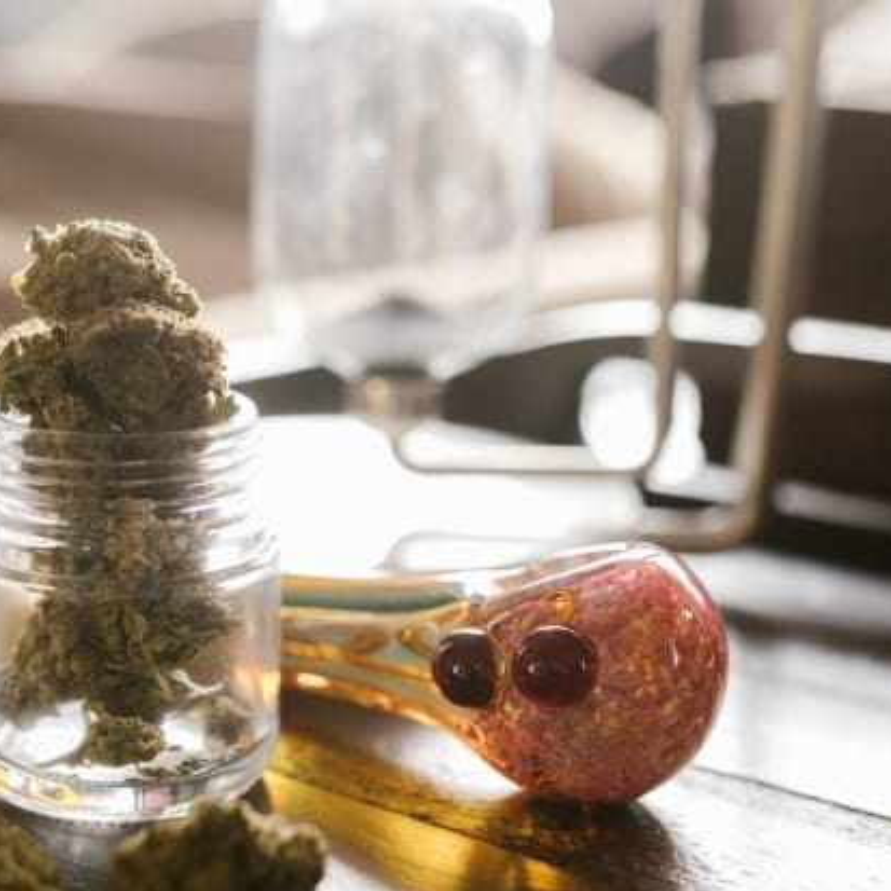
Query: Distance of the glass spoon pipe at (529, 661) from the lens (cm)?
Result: That's 40.7cm.
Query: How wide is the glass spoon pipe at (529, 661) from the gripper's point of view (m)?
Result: Maybe 0.035m.
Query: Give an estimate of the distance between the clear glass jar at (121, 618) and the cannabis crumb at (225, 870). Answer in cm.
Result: 5.0cm or so.
